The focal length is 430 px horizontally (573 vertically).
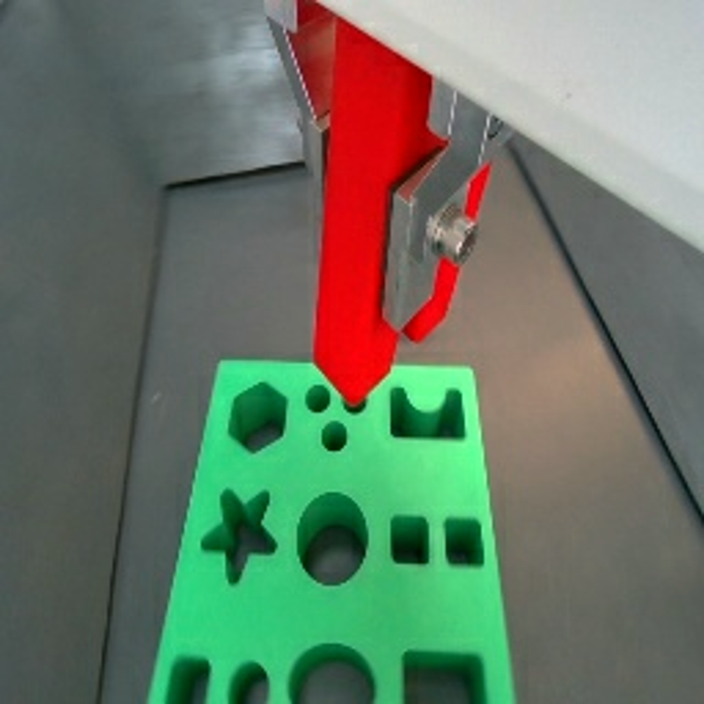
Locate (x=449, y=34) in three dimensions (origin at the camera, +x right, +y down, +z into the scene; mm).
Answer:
(18, -41, 74)

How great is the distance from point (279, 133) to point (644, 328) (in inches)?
18.75

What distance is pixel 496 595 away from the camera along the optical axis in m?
0.293

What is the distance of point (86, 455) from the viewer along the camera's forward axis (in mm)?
370

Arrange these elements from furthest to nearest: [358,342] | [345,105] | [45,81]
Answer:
[45,81]
[358,342]
[345,105]

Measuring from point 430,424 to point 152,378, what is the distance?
0.285 meters

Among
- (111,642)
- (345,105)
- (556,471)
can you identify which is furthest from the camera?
(556,471)

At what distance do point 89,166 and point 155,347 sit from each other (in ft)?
0.608

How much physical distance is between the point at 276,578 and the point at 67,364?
247 millimetres

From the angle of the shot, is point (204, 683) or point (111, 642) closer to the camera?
point (204, 683)

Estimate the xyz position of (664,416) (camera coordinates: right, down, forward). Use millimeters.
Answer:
(297, 43, 396)

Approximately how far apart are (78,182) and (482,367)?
46.5cm

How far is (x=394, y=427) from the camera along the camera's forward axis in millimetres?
401

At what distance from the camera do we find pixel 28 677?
285 millimetres

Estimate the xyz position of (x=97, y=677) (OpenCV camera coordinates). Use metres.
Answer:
(-0.181, 0.178, 0.313)

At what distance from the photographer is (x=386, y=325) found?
14.6 centimetres

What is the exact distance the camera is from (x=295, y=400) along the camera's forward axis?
37.1 cm

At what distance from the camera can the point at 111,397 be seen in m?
0.409

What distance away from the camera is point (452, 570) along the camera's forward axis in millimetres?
301

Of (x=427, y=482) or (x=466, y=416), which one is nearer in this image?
(x=427, y=482)

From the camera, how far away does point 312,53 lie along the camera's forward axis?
118mm

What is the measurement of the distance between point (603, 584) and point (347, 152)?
0.354 metres

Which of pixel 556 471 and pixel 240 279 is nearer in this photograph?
pixel 556 471
